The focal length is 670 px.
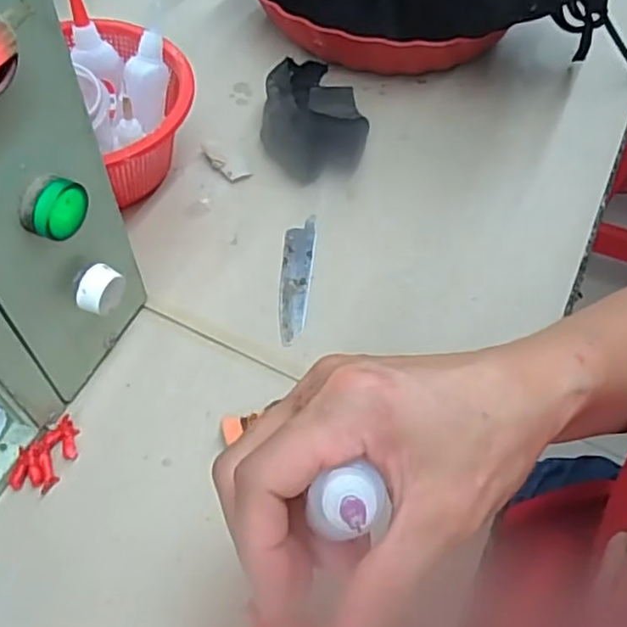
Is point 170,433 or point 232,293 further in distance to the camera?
point 232,293

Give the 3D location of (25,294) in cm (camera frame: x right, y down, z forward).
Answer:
(-13.9, -0.9, 31.8)

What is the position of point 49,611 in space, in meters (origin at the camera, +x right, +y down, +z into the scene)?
(-0.132, 0.147, 0.336)

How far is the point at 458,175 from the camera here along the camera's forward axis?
0.513 m

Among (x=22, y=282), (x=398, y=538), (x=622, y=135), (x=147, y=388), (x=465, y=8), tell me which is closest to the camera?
(x=398, y=538)

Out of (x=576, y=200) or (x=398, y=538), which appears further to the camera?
(x=576, y=200)

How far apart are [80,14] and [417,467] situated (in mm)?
408

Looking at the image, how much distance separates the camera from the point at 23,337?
1.073 ft

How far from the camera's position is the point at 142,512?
1.195 ft

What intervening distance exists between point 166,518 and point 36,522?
6.9cm

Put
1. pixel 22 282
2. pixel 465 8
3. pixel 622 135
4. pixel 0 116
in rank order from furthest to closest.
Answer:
1. pixel 622 135
2. pixel 465 8
3. pixel 22 282
4. pixel 0 116

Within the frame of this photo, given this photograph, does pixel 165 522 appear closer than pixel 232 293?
Yes

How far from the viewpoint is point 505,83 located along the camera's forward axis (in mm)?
572

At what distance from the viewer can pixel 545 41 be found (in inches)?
23.07

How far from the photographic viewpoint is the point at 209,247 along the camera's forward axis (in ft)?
1.514

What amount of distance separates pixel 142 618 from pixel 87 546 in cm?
4.7

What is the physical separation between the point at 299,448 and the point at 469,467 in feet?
0.177

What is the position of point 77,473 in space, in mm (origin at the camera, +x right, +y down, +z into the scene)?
(-132, 88, 372)

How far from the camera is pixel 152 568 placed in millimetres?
350

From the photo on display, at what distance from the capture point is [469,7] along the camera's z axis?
0.486 m

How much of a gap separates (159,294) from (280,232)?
9.9cm

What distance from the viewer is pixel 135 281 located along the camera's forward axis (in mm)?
424

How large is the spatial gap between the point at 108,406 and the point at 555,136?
40.4cm
